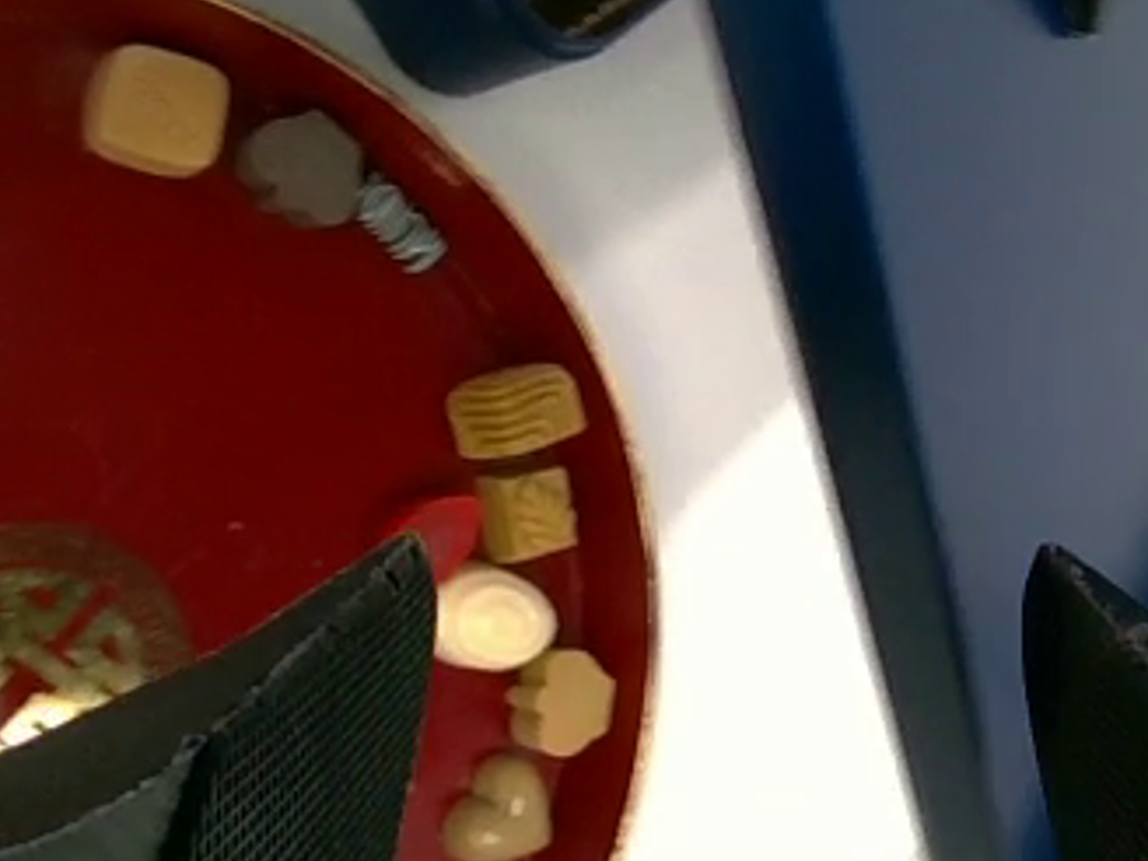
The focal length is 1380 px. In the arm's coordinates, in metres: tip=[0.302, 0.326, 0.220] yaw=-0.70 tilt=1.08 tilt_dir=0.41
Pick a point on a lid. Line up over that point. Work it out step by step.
Lid: at (1058, 243)
Where the gripper would land: (721, 563)
Offset right in the image ≈ 0.044 m
Offset up in the image ≈ 0.039 m
Image right, in the arm's axes = (cos(yaw), sin(yaw)) = (cos(-0.70), sin(-0.70)) = (0.765, -0.644)
Image up, in the arm's axes = (-sin(yaw), cos(yaw)) = (0.644, 0.765)
Move = offset right × image right + offset up × image up = 0.044 × (0.765, -0.644) + 0.039 × (0.644, 0.765) = (0.059, 0.001) m
Goal = tip + move = (0.302, 0.326) + (0.059, 0.001) = (0.361, 0.327) m
Length of the move = √(0.059² + 0.001²) = 0.059 m
Lined up to begin with (within 0.02 m)? 0.059 ≥ 0.02, so no
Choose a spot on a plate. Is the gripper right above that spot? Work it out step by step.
Plate: at (131, 400)
Where the gripper would land: (721, 563)
Offset right in the image ≈ -0.006 m
Offset up in the image ≈ 0.023 m
Image right, in the arm's axes = (cos(yaw), sin(yaw)) = (cos(-0.70), sin(-0.70)) = (0.765, -0.644)
Image up, in the arm's axes = (-sin(yaw), cos(yaw)) = (0.644, 0.765)
Move = offset right × image right + offset up × image up = -0.006 × (0.765, -0.644) + 0.023 × (0.644, 0.765) = (0.010, 0.021) m
Goal = tip + move = (0.302, 0.326) + (0.010, 0.021) = (0.312, 0.347) m
Length of the move = √(0.010² + 0.021²) = 0.023 m
Lined up (within 0.02 m)? 0.023 ≥ 0.02, so no
